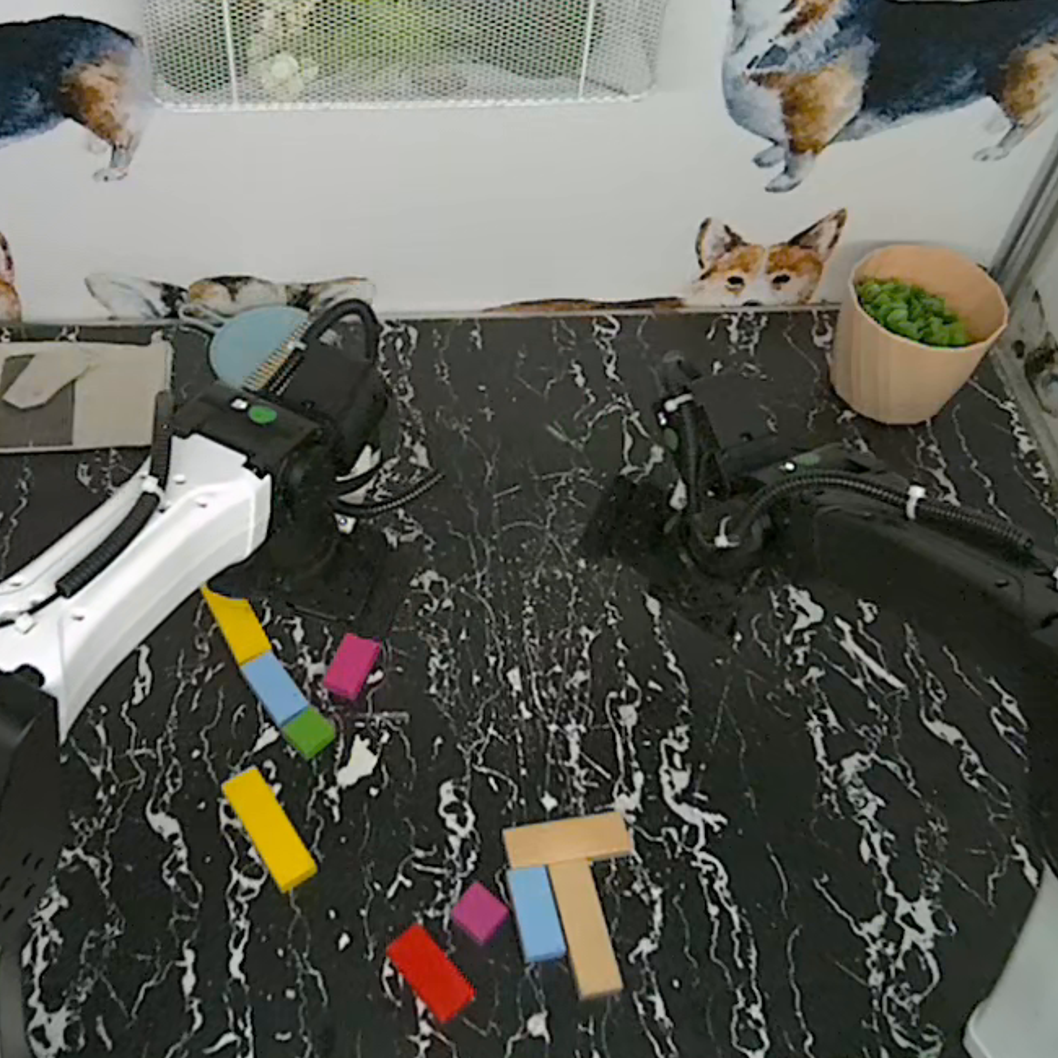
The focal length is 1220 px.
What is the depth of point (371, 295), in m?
1.26
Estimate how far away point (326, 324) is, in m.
0.76
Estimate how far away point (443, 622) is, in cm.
101.9
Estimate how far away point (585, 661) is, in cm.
99.5
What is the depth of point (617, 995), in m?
0.83
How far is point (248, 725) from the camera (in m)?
0.96
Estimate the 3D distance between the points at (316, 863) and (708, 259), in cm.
71.4
